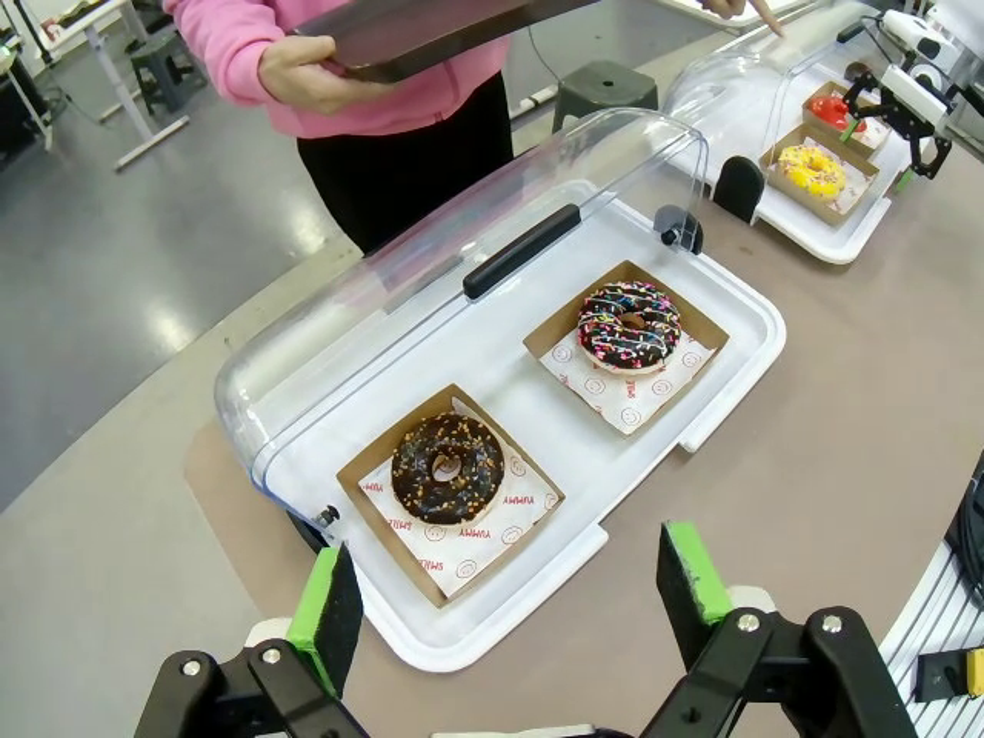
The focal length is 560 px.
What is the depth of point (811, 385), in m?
0.479
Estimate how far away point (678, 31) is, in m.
2.640
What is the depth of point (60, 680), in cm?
114.3
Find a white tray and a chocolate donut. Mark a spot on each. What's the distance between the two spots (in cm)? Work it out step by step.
White tray: at (466, 345), depth ~ 52.8 cm
Chocolate donut: at (455, 500), depth ~ 42.5 cm
Offset across the image ~ 12.6 cm
Depth offset = 52.8 - 42.5 = 10.3 cm
Straight-line distance = sqrt(offset across the image**2 + depth offset**2) = sqrt(12.6**2 + 10.3**2) = 16.3 cm
